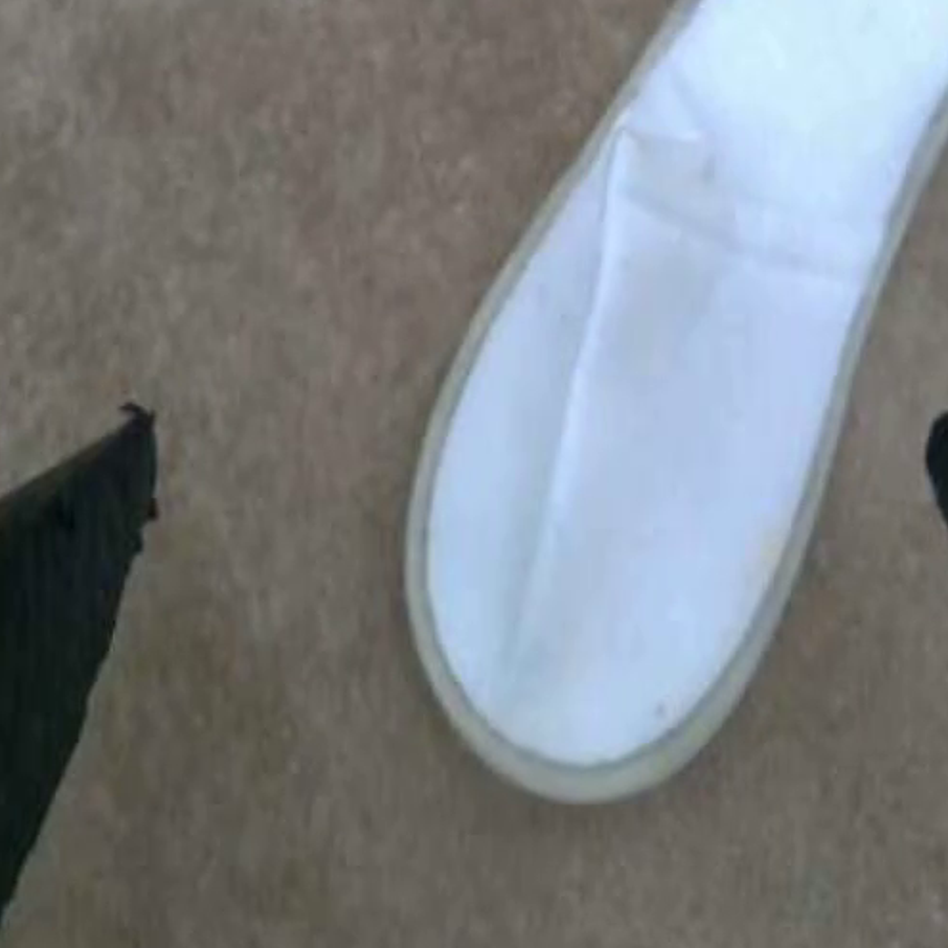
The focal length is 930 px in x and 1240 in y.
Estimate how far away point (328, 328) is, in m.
0.31
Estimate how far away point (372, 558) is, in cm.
29.2
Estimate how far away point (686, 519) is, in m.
0.26
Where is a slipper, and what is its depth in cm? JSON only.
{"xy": [721, 297], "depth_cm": 26.7}
